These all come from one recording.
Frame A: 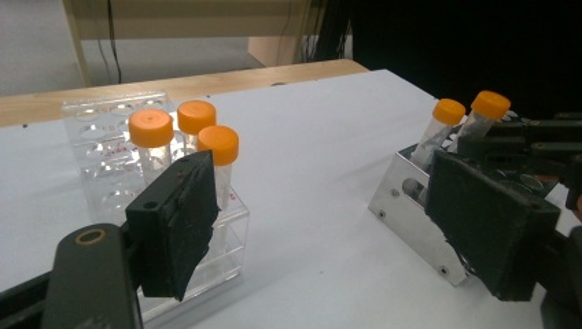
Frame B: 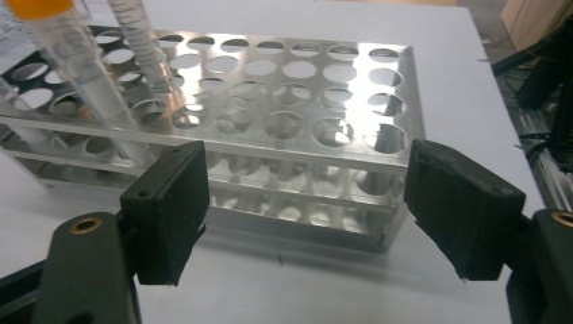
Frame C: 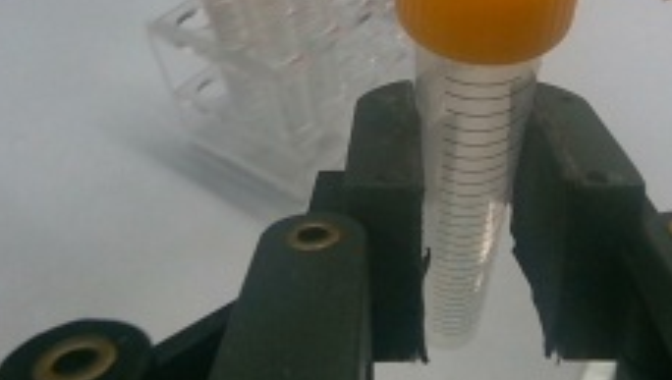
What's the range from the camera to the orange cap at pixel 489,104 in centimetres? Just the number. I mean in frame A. 19.9
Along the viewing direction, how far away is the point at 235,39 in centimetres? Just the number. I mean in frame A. 247.6
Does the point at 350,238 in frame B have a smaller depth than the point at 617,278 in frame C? No
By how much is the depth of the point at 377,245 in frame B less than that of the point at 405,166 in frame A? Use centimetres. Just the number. 8.2
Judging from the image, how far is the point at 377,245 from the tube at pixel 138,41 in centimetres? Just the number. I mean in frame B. 18.0
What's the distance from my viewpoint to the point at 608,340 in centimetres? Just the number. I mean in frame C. 7.9
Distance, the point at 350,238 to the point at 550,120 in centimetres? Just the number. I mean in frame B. 163.7
